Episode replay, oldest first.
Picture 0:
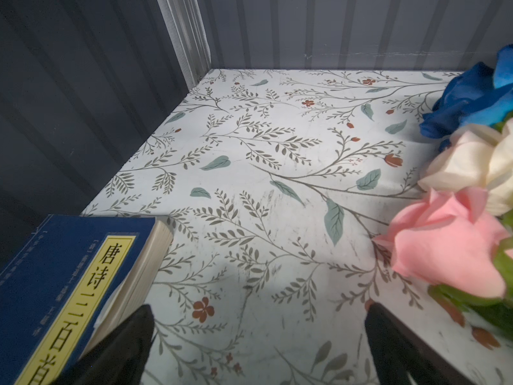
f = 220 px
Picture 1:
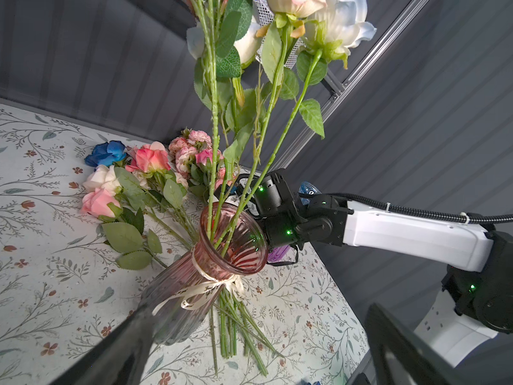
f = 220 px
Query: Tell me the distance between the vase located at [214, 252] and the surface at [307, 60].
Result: Approx. 244 millimetres
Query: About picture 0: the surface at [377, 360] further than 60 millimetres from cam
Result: Yes
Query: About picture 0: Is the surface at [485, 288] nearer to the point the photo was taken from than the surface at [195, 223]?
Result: Yes
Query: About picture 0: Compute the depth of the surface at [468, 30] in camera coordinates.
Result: Approx. 286 millimetres
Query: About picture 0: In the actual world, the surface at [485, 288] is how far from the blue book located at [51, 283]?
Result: Approx. 264 millimetres
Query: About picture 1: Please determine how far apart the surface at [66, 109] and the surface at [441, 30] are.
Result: Approx. 1104 millimetres
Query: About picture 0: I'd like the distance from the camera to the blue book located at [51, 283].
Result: Approx. 155 millimetres
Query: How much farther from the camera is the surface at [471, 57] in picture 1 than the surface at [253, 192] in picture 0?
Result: 425 millimetres
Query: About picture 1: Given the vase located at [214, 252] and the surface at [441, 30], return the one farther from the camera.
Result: The surface at [441, 30]
